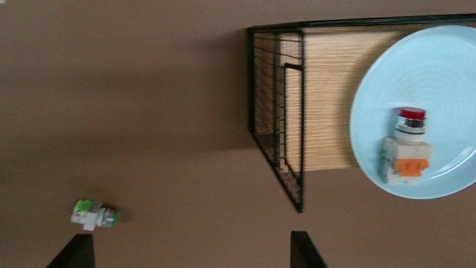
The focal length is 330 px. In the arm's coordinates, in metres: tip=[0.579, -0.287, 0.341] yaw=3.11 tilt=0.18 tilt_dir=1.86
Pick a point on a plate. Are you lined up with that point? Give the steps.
Plate: at (433, 71)
Going straight down, the gripper lands at: (194, 96)
Error right in the picture ≈ 0.246 m
Error up in the picture ≈ 0.054 m
Picture right, in the arm's axes = (cos(yaw), sin(yaw)) = (cos(3.11), sin(3.11)) = (-1.000, 0.032)
Picture up, in the arm's axes = (-sin(yaw), cos(yaw)) = (-0.032, -1.000)
Move = error right × picture right + error up × picture up = 0.246 × (-1.000, 0.032) + 0.054 × (-0.032, -1.000) = (-0.248, -0.046) m
New position = tip + move = (0.579, -0.287) + (-0.248, -0.046) = (0.331, -0.333) m
Distance to move = √((-0.248)² + (-0.046)²) = 0.252 m
Lined up (within 0.02 m)? 0.252 ≥ 0.02, so no
